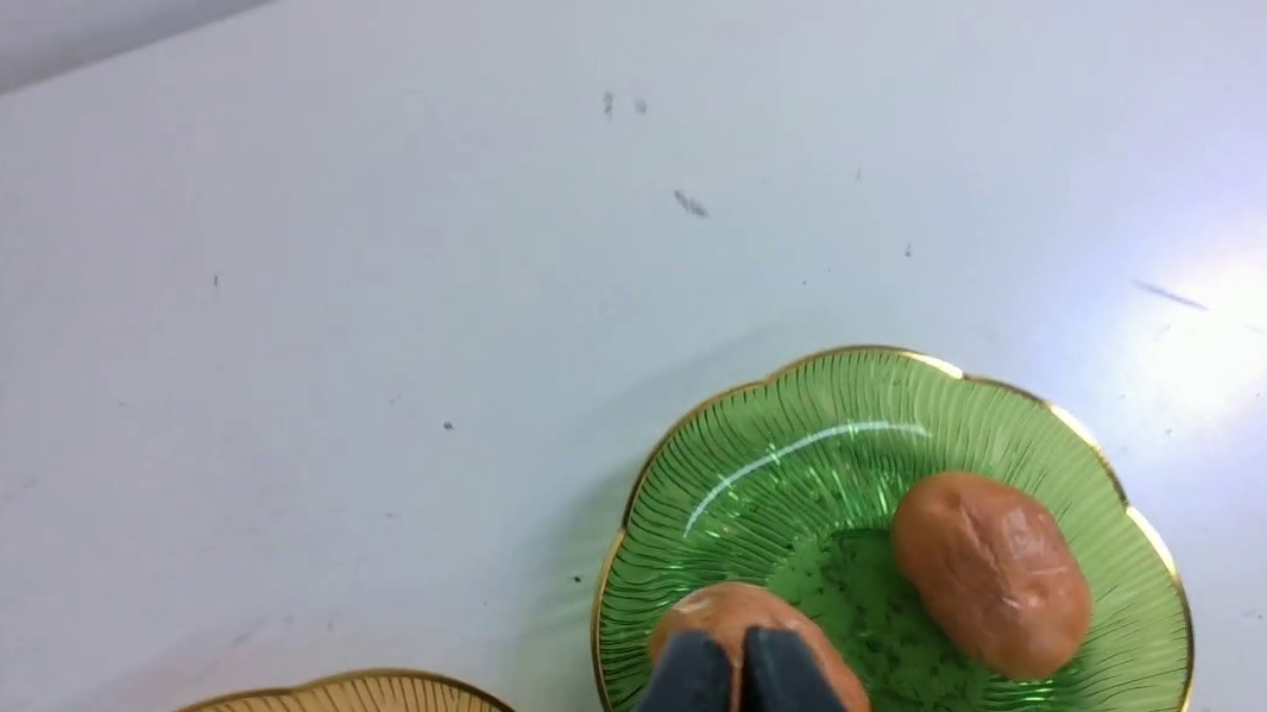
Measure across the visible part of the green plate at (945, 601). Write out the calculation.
Physical span: about 24.6 cm
Opposite edges: (633, 493), (1190, 686)
Span in pixels = sqrt((1190 - 633)^2 + (686 - 493)^2) = 589 px
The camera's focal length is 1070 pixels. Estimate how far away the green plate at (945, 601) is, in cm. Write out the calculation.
Distance from the camera = focal length * physical span / span in pixels = 1070 * 24.6 / 589 = 44.7 cm
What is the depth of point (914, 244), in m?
0.545
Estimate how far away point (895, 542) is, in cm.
45.5
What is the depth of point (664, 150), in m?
0.538
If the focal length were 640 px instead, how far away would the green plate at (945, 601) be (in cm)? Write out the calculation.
Distance from the camera = focal length * physical span / span in pixels = 640 * 24.6 / 589 = 26.7 cm
